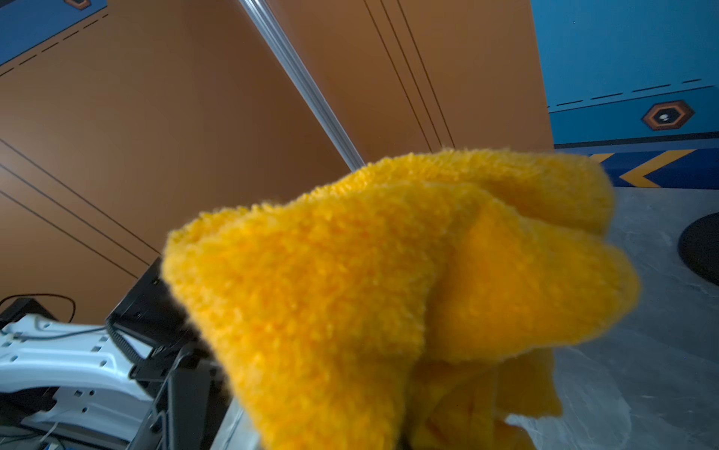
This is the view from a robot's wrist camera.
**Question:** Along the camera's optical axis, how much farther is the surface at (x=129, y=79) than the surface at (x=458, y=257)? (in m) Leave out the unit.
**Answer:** 0.524

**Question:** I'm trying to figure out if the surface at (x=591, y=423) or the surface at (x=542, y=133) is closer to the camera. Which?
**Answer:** surface at (x=591, y=423)

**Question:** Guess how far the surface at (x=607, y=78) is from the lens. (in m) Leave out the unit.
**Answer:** 0.370

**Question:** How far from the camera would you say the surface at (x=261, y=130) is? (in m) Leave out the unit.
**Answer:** 0.771

